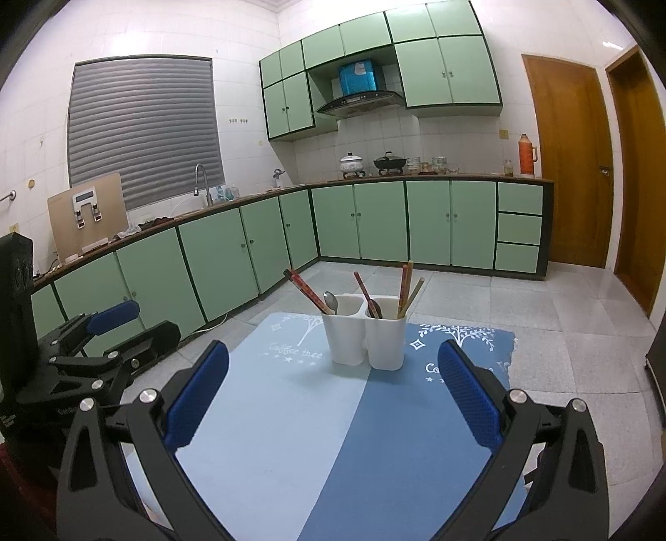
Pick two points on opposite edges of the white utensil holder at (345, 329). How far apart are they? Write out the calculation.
Real size ≈ 13.7 cm
Edge pixels: (344, 294), (344, 364)
Size in the image = 364 − 294 = 70 px
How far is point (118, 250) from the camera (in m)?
1.030
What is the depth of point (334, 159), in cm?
267.3
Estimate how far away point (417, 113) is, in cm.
185.7
